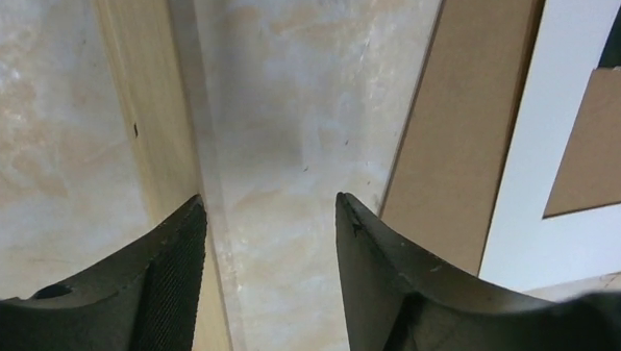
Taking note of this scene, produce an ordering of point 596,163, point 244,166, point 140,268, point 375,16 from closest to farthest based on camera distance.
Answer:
point 140,268 < point 375,16 < point 244,166 < point 596,163

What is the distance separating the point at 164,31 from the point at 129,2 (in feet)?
0.04

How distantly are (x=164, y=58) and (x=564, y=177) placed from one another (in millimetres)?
171

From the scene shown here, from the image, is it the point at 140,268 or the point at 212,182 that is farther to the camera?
the point at 212,182

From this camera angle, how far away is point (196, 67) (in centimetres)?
13.9

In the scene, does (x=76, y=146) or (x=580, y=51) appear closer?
(x=76, y=146)

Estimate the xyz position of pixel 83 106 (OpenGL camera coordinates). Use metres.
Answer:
(-0.073, 0.022, -0.137)

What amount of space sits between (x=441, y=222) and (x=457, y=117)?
51mm

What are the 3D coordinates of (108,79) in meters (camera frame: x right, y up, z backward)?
(-0.063, 0.030, -0.134)

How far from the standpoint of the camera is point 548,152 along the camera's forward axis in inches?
7.48

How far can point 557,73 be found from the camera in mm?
168

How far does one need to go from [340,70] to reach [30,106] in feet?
0.33

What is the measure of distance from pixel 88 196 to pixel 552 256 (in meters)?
0.21

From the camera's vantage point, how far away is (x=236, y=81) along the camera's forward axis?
0.474 ft

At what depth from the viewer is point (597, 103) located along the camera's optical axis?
18.1cm

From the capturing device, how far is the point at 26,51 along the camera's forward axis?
4.85 inches

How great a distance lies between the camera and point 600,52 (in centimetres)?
16.8

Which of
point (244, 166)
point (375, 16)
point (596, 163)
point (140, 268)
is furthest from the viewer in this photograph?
point (596, 163)

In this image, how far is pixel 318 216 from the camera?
7.31 inches

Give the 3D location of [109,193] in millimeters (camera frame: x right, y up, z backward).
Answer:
(-72, -6, -157)

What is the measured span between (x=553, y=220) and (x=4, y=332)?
0.22 meters

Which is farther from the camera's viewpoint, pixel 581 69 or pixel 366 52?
pixel 581 69

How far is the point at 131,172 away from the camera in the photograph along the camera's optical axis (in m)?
0.15
